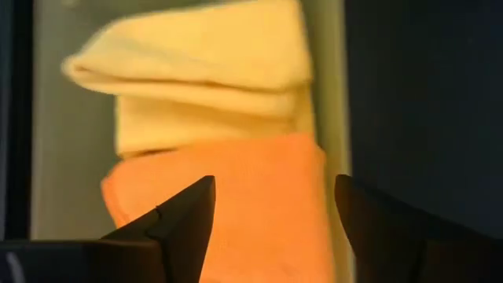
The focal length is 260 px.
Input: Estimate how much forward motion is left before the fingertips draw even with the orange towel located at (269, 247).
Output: Projected onto the approach axis, the distance from the fingertips to the orange towel located at (269, 247) comes to 0.038 meters.
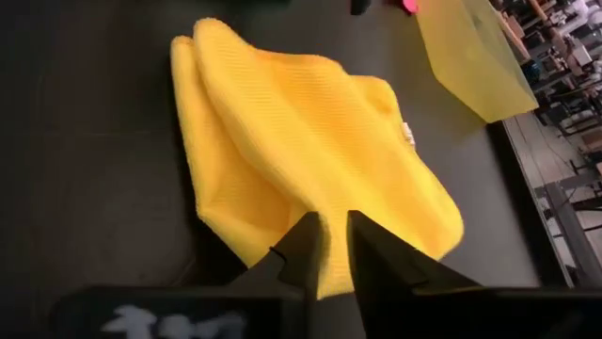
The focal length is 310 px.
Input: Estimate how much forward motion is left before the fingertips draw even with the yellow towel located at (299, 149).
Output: Projected onto the approach axis, the distance from the fingertips to the yellow towel located at (299, 149) comes to 0.031 meters.
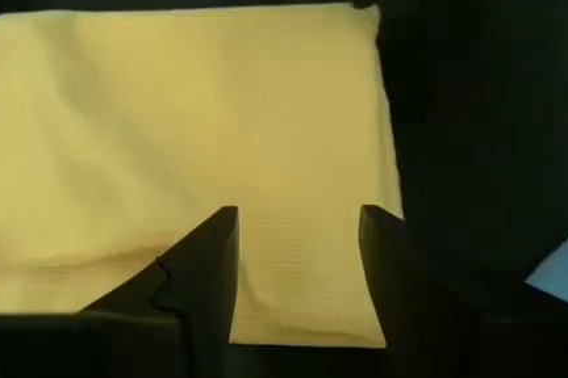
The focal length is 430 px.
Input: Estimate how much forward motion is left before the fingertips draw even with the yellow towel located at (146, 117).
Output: Projected onto the approach axis, the distance from the fingertips to the yellow towel located at (146, 117) comes to 0.079 meters.
